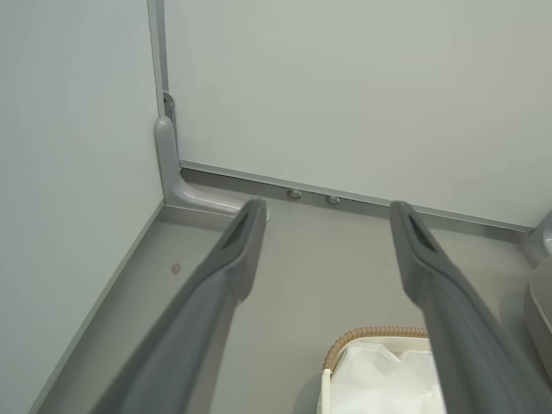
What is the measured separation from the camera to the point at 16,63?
0.262 meters

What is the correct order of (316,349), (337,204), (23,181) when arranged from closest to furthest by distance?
(23,181) → (316,349) → (337,204)

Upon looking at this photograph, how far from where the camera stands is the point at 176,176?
617mm

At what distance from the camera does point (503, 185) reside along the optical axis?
67.6 cm

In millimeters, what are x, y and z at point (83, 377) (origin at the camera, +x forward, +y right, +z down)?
(482, -275, 246)

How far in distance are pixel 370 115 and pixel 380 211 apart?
31.6 cm

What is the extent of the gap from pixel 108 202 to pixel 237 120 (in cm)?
31.2

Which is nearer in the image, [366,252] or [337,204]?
[366,252]

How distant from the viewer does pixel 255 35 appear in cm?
54.4

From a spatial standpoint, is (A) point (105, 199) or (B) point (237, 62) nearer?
(A) point (105, 199)

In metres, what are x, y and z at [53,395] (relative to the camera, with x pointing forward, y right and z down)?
(0.461, -0.304, 0.260)

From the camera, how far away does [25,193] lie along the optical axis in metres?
0.306

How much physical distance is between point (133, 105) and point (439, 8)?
0.512 m

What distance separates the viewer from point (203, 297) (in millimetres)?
76

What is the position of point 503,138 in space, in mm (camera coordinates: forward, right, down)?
(601, 493, -150)

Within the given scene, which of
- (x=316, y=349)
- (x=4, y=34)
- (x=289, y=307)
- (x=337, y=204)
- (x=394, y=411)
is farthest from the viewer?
(x=337, y=204)

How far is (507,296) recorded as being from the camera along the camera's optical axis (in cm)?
66.7

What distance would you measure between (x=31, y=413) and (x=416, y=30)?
0.760 metres

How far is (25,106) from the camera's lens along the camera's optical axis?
0.924 ft

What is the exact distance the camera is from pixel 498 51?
49.5 cm

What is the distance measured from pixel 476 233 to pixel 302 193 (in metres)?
0.515

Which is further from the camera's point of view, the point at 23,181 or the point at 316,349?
the point at 316,349

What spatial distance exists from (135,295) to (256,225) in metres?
0.564
